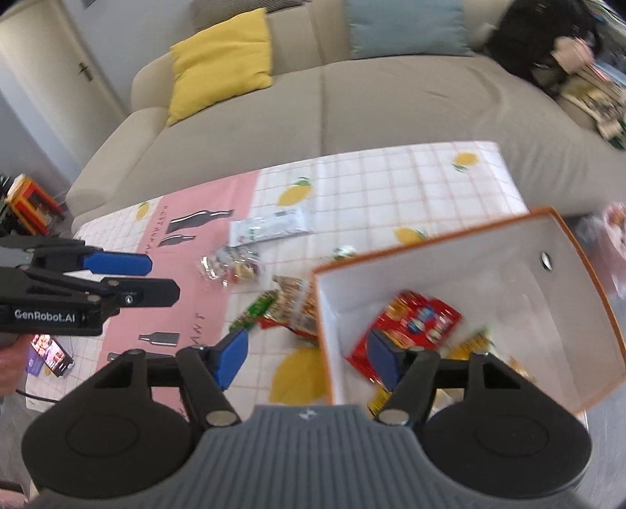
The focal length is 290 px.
Q: I need the depth offset of the point at column 155, row 83 relative to the point at column 146, row 169, please. Answer in centimeters.
A: 24.4 cm.
Q: Is a red packet visible?
A: Yes.
Q: Now find how far the point at column 130, row 204 is from the point at column 442, row 99. Answer in centimeters.
A: 89.1 cm.
Q: What's the depth to the white bar wrapper? Answer in centimeters.
A: 47.0 cm.
